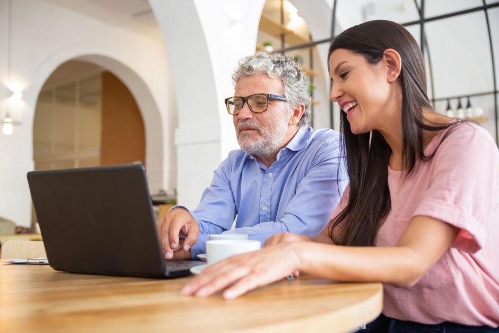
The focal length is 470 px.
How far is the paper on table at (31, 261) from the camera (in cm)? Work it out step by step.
Endpoints: (9, 260), (48, 260)
Actual span ≈ 10.9 cm
Apparent span = 48 - 9 = 39 px
Distance from the camera = focal length · actual span / apparent span = 470 · 10.9 / 39 = 131.4 cm
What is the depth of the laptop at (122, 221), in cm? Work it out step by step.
Endpoints: (47, 260), (196, 261)
Actual span ≈ 29.8 cm
Apparent span = √((196 - 47)² + (261 - 260)²) = 149 px
Distance from the camera = focal length · actual span / apparent span = 470 · 29.8 / 149 = 94.0 cm
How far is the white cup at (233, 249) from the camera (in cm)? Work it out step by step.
Endpoints: (206, 253), (260, 242)
Actual span ≈ 10.7 cm
Apparent span = √((260 - 206)² + (253 - 242)²) = 55 px
Distance from the camera = focal length · actual span / apparent span = 470 · 10.7 / 55 = 91.4 cm
